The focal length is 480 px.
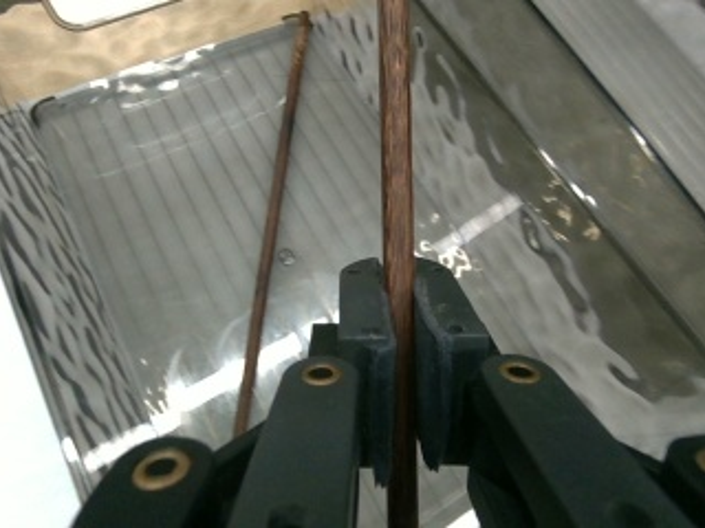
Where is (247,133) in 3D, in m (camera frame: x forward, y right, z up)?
(0.229, -0.050, 0.063)

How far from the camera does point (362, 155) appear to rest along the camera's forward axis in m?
0.230

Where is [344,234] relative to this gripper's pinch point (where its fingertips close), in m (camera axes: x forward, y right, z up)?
(0.100, -0.013, 0.021)

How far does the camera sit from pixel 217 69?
243 mm

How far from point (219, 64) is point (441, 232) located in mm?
142

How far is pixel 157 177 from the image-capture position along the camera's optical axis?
0.710ft

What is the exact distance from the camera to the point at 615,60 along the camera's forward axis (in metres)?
0.269

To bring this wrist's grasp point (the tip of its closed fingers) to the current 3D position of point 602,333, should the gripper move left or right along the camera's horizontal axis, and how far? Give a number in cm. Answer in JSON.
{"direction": "right", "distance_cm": 7.4}

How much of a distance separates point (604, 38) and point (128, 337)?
297 mm

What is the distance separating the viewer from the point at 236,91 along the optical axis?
238 millimetres

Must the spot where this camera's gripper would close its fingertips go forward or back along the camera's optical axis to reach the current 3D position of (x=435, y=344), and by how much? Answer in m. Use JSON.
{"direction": "back", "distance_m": 0.036}

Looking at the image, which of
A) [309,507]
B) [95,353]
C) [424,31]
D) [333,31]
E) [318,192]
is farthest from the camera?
[333,31]

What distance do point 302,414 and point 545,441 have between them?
0.030 metres

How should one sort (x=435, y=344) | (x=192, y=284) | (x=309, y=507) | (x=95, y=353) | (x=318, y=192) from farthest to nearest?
(x=318, y=192)
(x=192, y=284)
(x=95, y=353)
(x=435, y=344)
(x=309, y=507)

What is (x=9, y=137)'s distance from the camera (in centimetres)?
17.7

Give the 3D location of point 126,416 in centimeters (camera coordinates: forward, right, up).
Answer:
(15.1, -7.2, -4.9)

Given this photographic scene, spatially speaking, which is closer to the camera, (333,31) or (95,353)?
(95,353)

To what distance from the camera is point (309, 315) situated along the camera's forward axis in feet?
0.648

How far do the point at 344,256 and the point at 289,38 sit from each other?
0.422ft

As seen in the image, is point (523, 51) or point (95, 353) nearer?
point (95, 353)

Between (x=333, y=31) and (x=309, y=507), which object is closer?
(x=309, y=507)

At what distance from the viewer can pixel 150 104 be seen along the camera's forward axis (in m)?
0.231

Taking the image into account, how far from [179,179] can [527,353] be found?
0.558 ft

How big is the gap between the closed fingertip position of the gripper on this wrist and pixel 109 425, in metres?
0.088

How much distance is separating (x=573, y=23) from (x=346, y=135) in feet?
0.526

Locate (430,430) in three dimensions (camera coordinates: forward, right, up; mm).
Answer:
(81, 13, -28)

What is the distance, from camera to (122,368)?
17.3 cm
